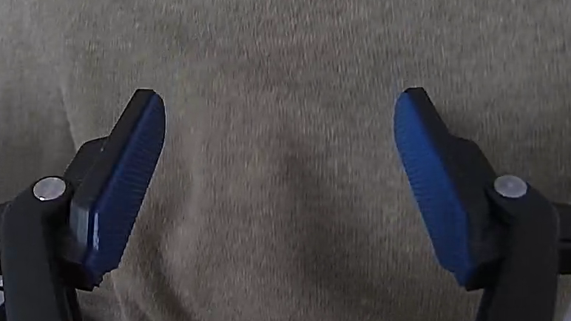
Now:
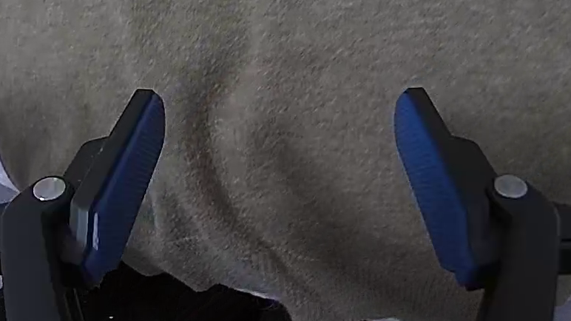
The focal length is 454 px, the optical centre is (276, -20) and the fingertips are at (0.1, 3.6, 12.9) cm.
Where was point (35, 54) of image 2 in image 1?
[15, 155]
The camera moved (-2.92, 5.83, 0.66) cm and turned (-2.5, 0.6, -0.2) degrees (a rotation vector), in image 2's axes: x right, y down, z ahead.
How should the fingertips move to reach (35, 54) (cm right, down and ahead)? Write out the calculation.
Same point in image 1: (15, 155)
Lens distortion: too large to triangulate
Depth by eye ~ 25.0 cm
Right of the camera ~ -14.9 cm
Down from the camera ~ 4.6 cm
Offset = (right, down, depth) - fingertips = (-14.9, 4.6, 25.0) - (0.1, 3.6, 12.9) = (-15.0, 1.0, 12.1) cm
Is that point where the fingertips would close? no
